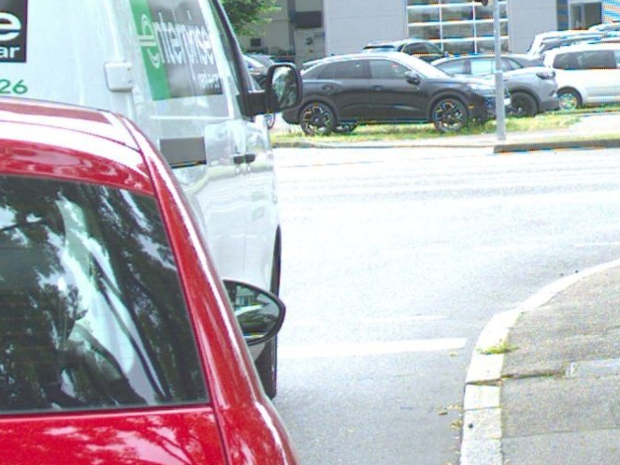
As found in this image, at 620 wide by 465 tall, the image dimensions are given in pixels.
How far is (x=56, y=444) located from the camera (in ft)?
13.7

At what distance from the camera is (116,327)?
4.59m

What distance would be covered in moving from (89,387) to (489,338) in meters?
12.1

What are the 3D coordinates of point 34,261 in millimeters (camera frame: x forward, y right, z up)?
(5022, -430, -45)

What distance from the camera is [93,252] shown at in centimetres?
429

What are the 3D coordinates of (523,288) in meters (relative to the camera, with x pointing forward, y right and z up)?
(19.24, 1.28, -0.33)

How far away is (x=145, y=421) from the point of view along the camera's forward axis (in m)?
4.29

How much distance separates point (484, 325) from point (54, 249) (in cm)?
1336

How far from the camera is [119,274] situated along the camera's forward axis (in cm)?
433

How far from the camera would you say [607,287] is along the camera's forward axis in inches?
740

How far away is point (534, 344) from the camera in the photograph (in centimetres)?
1489

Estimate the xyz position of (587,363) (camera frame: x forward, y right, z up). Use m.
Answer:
(14.08, 1.22, -0.57)

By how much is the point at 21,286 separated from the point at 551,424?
7919 mm

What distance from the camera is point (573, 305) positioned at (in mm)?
17960

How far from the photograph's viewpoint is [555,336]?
49.9 ft
